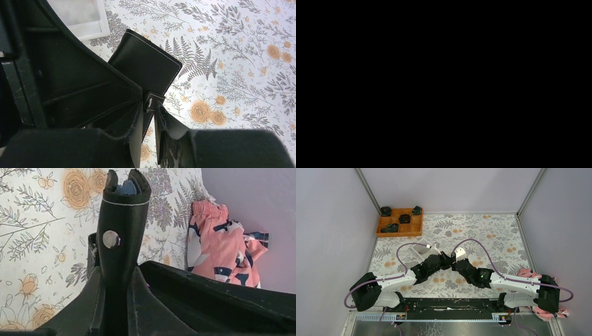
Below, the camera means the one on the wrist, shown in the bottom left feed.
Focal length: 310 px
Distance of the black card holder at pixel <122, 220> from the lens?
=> The range from the camera to the black card holder at pixel <122, 220> is 10 centimetres.
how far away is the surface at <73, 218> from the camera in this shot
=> From the lens, the surface at <73, 218> is about 33 centimetres away.
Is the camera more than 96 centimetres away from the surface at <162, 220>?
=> No
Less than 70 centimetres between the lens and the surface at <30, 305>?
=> Yes
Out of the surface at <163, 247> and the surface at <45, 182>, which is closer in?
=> Between the surface at <163, 247> and the surface at <45, 182>, the one closer to the camera is the surface at <45, 182>.
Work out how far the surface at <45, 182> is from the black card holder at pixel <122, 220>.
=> The Euclidean distance from the surface at <45, 182> to the black card holder at pixel <122, 220> measures 22 centimetres.
